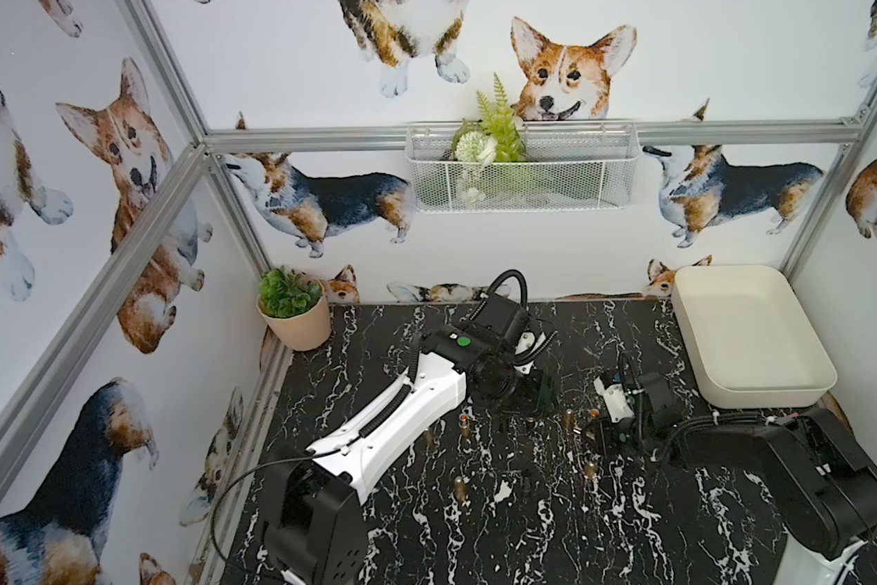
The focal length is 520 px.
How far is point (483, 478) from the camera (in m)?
0.957
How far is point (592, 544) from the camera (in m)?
0.878
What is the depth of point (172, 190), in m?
0.828
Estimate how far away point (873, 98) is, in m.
0.903
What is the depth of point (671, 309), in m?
1.226
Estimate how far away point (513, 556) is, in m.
0.866
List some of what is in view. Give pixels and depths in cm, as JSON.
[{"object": "gold lipstick", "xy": [468, 437], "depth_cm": 101.1}, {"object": "potted green plant", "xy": [295, 304], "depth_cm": 105.1}, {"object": "cream rectangular tray", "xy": [739, 322], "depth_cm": 110.6}, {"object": "fern and white flower", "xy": [488, 145], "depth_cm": 82.7}, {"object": "white wire basket", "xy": [470, 165], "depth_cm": 85.9}]
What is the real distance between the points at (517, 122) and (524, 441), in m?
0.574
